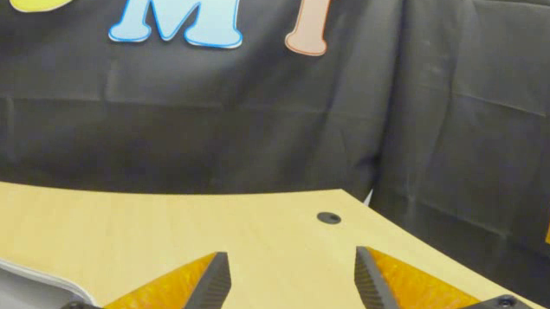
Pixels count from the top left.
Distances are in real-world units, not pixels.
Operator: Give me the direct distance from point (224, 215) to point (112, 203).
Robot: 9.8 in
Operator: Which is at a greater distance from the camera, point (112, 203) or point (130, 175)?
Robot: Probably point (130, 175).
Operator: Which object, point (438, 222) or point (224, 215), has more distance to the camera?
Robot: Point (438, 222) lies farther out.
